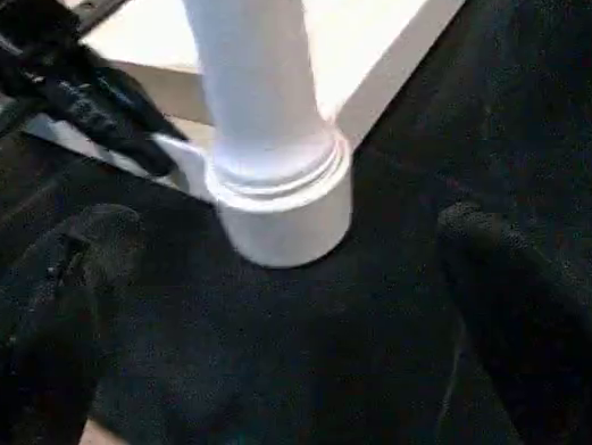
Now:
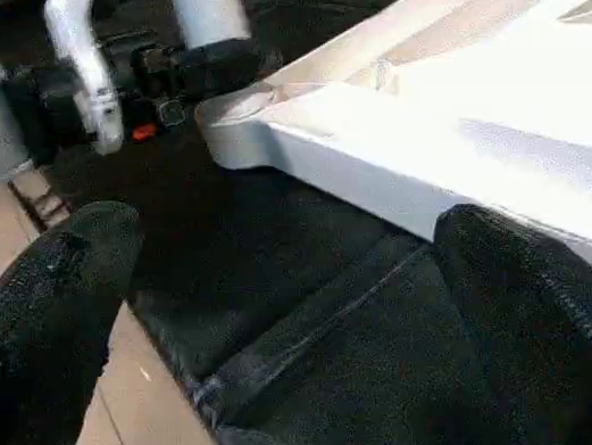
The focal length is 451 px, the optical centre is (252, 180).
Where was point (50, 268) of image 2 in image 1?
on the gripper
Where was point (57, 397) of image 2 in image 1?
on the gripper
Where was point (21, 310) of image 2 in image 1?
on the gripper
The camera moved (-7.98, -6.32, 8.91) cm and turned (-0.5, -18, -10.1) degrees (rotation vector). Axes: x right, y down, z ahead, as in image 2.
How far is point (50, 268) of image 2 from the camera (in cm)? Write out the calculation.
Same point in image 1: it moves with the camera, so can't triangulate
Estimated depth ≈ 6.8 cm
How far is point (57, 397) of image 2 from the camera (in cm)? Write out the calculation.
Same point in image 1: it moves with the camera, so can't triangulate
Estimated depth ≈ 6.7 cm
